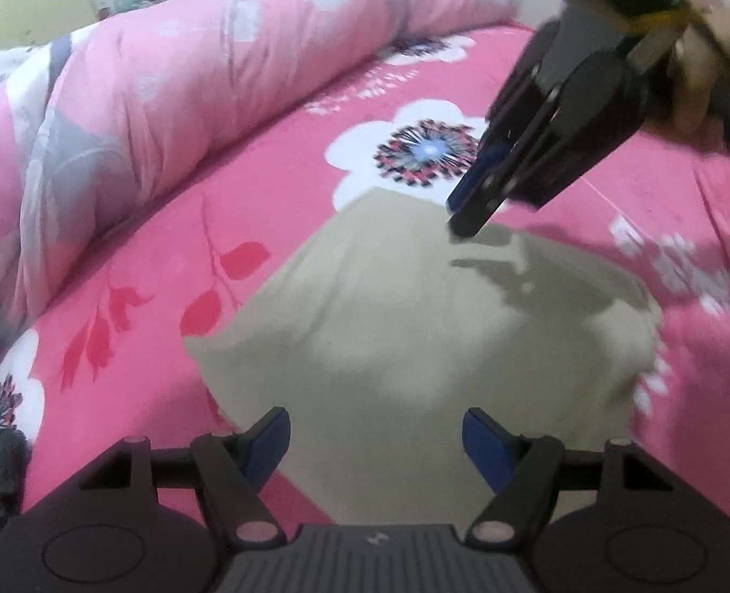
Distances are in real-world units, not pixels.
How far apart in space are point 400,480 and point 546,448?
0.123 meters

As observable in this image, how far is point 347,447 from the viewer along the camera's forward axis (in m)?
0.209

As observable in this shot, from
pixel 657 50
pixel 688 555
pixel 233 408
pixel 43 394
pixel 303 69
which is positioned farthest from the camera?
pixel 303 69

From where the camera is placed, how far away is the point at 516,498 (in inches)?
2.66

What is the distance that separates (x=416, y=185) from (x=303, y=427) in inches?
9.59

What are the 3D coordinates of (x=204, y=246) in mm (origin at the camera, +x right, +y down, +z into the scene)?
(-157, -51, 374)

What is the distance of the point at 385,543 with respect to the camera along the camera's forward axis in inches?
2.26

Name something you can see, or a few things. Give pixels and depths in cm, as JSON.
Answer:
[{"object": "rolled pink quilt", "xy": [130, 104], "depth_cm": 35.0}, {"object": "pink floral bed sheet", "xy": [276, 179], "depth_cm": 41.6}]

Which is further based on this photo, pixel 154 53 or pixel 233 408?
pixel 154 53

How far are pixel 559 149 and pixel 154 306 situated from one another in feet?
1.122

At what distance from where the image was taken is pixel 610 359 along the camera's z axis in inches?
8.05

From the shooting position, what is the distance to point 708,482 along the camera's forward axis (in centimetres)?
14.9

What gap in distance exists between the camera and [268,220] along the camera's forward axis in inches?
14.78

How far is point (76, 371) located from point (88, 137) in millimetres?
240

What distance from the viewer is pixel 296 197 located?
389 mm

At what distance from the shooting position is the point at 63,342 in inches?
13.47

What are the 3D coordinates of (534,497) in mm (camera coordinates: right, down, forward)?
(33, 39, 67)
